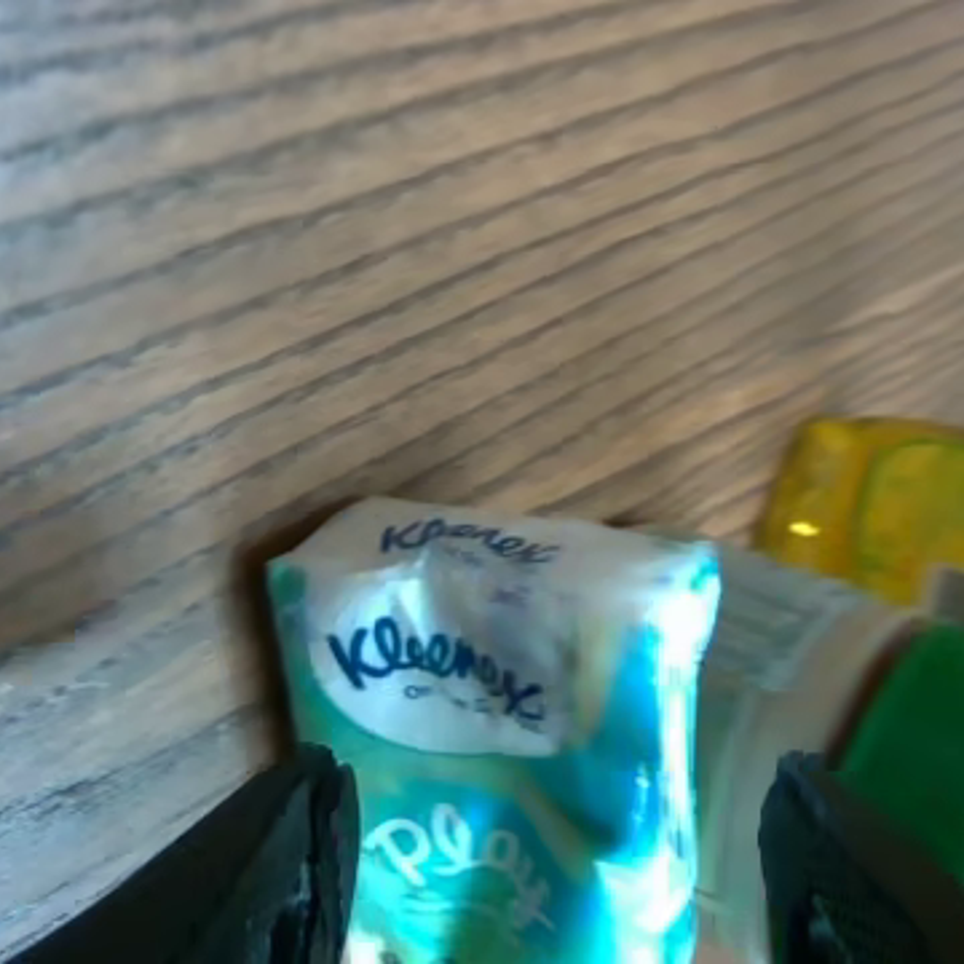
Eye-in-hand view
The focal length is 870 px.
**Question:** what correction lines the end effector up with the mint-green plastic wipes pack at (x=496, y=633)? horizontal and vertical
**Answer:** Left: 0.5 centimetres, up: 1.5 centimetres.

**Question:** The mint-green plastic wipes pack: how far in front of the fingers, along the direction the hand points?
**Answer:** Around 0.8 centimetres.

